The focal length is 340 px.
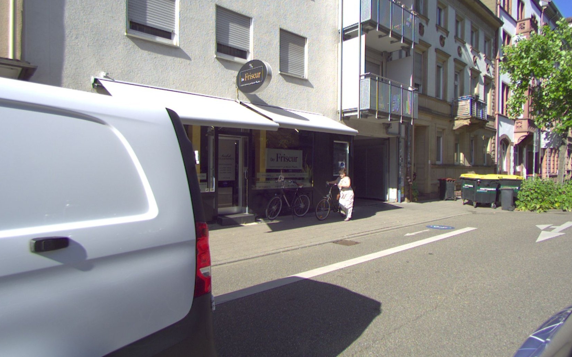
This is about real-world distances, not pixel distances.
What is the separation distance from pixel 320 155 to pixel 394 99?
10.8ft

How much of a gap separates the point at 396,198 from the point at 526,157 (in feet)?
64.6

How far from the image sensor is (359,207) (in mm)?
12724

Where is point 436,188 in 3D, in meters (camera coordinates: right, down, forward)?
(7.44, 0.45, 17.35)

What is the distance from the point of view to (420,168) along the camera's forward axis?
17270mm

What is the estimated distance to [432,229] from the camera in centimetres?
941

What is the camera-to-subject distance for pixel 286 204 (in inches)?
408

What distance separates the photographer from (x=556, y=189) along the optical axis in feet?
46.9

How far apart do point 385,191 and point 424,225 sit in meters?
5.65

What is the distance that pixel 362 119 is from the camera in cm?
1310

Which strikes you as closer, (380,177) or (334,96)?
(334,96)

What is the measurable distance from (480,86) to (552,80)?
22.9 feet

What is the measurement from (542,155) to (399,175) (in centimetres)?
2469

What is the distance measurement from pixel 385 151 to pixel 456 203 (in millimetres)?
3746

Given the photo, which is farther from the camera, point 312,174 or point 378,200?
point 378,200

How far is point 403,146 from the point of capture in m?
15.3

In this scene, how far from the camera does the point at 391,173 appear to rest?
15.3m

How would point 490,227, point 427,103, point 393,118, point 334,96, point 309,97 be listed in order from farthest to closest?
point 427,103 → point 393,118 → point 334,96 → point 309,97 → point 490,227

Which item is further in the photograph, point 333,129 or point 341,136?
point 341,136

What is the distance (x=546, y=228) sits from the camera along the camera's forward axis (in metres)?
9.44

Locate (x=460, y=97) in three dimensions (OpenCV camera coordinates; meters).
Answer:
(9.93, -4.47, 19.90)

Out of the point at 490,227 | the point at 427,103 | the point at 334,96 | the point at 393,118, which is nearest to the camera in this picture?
the point at 490,227

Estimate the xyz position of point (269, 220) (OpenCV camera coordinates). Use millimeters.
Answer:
(-455, 1123, 9645)
